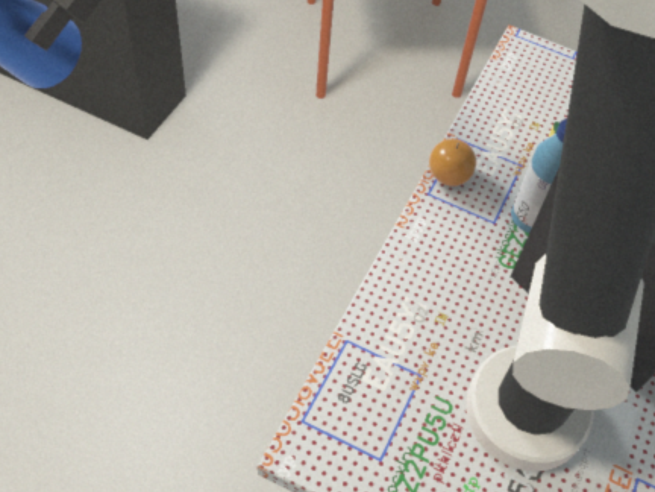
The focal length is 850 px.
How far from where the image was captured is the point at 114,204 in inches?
80.91

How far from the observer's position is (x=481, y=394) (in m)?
0.911

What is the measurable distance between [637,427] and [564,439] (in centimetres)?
10.9

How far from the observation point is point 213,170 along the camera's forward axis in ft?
6.986

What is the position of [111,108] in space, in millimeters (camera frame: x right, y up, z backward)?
(-537, 342, -2132)

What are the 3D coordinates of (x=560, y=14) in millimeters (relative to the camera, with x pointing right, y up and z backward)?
(717, 713, -2549)

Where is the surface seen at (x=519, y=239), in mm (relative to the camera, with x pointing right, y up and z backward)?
(246, 9, -1070)

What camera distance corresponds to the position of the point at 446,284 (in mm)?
1026

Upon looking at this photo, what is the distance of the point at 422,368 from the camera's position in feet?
3.159

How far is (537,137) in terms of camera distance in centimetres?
116.9

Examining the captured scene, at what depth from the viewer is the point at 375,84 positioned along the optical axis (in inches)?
91.80

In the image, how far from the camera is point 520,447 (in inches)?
34.66

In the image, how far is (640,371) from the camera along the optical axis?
933mm
